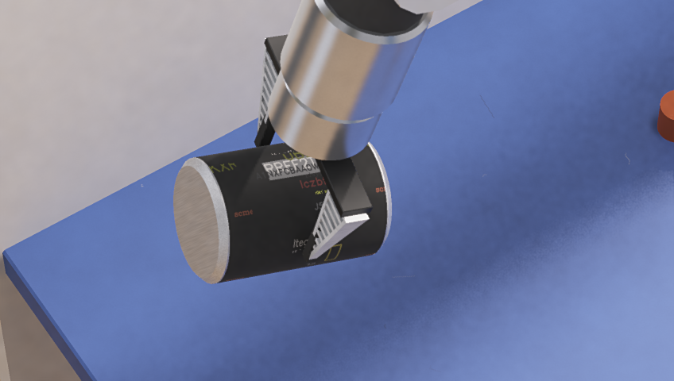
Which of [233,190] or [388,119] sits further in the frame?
[388,119]

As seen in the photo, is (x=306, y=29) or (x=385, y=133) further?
(x=385, y=133)

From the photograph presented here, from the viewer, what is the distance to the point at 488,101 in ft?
7.356

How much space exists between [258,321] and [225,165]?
36.2 centimetres

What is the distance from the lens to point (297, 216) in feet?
5.876

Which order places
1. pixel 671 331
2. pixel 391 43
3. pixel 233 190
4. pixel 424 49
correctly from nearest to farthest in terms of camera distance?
pixel 391 43, pixel 233 190, pixel 671 331, pixel 424 49

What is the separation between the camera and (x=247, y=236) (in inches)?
70.06

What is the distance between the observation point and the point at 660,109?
2.209 metres

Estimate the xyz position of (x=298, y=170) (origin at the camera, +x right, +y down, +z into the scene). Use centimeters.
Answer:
(-2.2, -1.2, 179.9)

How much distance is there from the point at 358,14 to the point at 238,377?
0.522 meters

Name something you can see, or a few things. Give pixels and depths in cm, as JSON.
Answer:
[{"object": "can", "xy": [268, 211], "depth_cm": 178.3}]

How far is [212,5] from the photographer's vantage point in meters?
2.099

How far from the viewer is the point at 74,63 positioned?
6.749ft

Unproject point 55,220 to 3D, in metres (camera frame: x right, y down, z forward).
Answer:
(-0.196, 0.021, 2.180)

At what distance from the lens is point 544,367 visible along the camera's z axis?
211.5 centimetres

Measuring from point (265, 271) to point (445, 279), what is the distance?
0.368 m

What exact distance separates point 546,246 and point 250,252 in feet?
1.417

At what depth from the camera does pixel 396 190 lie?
86.55 inches
